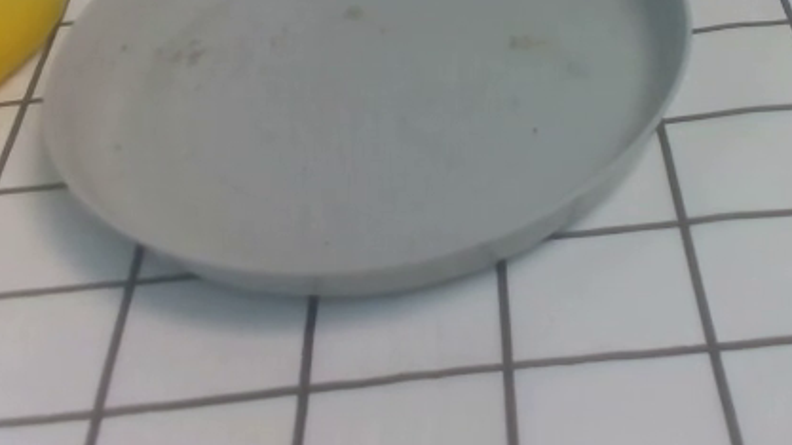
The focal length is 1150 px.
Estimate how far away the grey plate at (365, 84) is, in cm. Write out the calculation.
Physical size ≈ 18.9 cm
Opposite edges: (42, 135), (689, 32)
Size in pixels = √((689 − 42)² + (135 − 32)²) = 655 px
Distance = focal length × physical size ÷ size in pixels = 1150 × 18.9 ÷ 655 = 33.2 cm
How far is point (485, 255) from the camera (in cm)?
29.1
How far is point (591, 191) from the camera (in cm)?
29.8
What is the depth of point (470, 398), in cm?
27.3
